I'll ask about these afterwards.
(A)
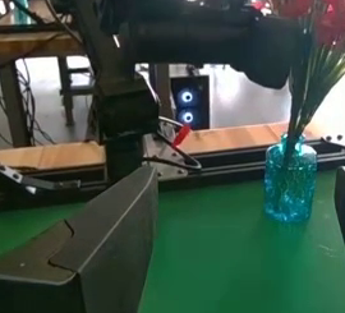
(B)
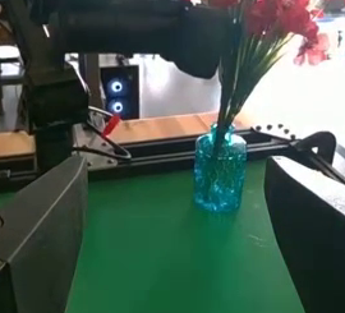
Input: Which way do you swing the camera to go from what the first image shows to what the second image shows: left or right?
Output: right
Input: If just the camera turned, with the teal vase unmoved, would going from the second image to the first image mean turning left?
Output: yes
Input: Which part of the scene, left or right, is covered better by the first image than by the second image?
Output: left
